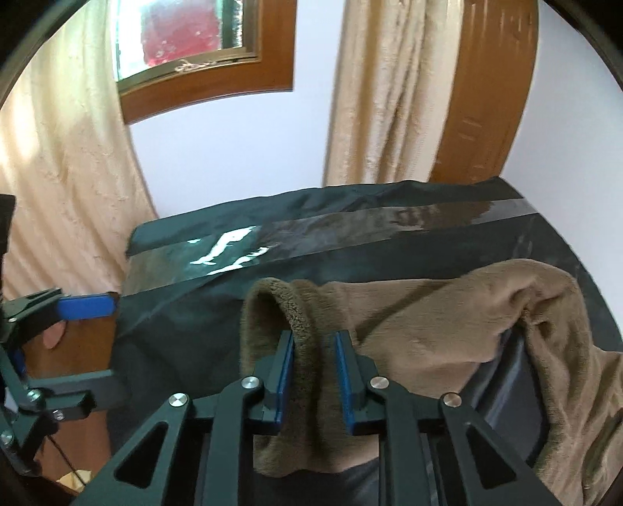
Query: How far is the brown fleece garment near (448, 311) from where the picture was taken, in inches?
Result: ~5.7 in.
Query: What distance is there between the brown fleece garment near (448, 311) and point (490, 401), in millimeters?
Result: ~80 mm.
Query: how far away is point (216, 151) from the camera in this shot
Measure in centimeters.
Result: ~70.6 cm.
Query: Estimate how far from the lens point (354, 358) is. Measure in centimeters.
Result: ~9.4 cm.
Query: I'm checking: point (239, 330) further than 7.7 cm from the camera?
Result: Yes.
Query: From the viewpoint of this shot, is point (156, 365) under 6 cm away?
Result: No.
